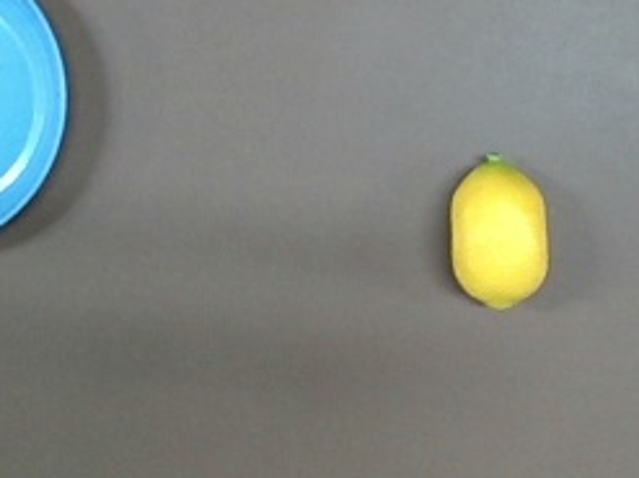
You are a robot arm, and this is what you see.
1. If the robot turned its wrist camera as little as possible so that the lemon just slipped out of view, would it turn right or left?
left
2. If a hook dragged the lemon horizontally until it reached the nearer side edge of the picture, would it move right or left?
right
